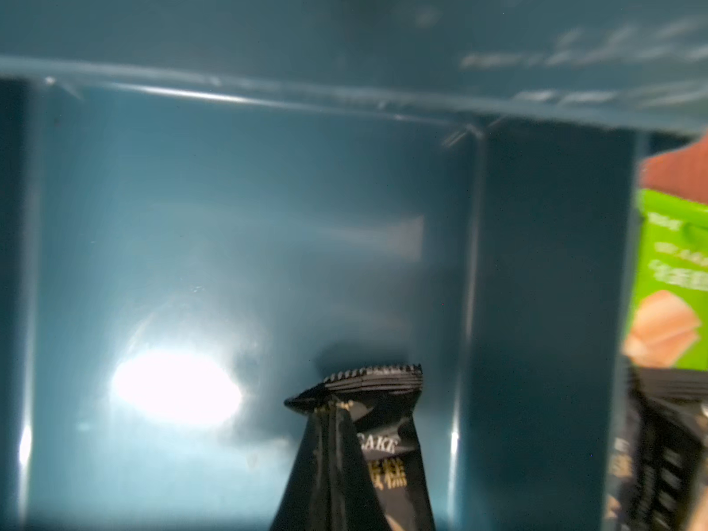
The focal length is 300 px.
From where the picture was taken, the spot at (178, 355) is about 116 mm away.
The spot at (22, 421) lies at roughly 106 mm from the camera.
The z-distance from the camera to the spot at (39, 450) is 108 mm.
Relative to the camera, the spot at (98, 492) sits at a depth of 112 mm.
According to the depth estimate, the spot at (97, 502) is 111 mm from the camera.
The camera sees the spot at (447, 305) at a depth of 136 mm.
